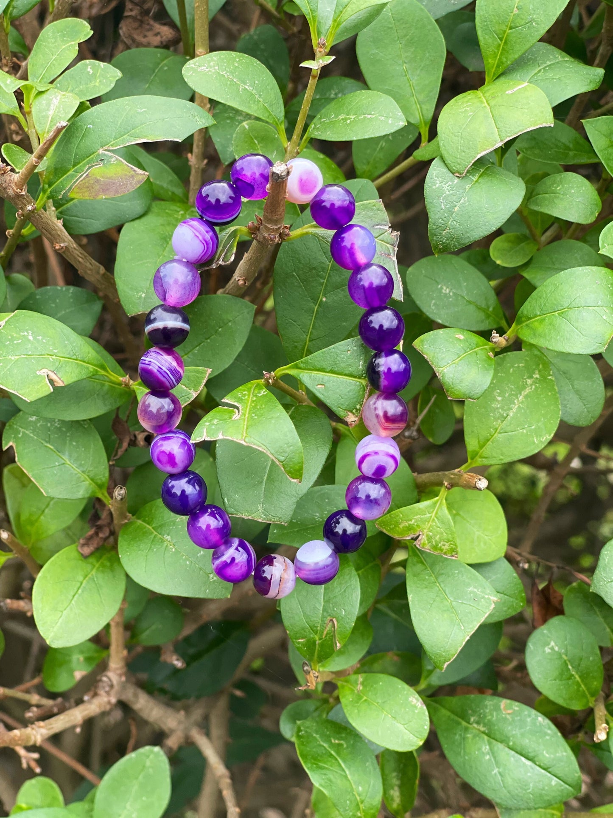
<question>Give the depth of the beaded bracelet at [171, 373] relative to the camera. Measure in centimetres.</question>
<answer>It's about 19.3cm away.</answer>
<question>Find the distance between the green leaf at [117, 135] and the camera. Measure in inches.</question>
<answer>That's 7.8in.</answer>
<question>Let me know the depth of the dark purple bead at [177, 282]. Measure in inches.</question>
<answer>It's about 7.6in away.</answer>
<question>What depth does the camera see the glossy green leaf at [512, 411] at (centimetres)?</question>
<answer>Looks like 20.6cm.</answer>
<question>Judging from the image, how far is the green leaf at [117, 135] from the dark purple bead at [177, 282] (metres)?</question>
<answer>About 0.030m apart.</answer>
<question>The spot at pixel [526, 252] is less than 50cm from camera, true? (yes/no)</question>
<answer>yes</answer>
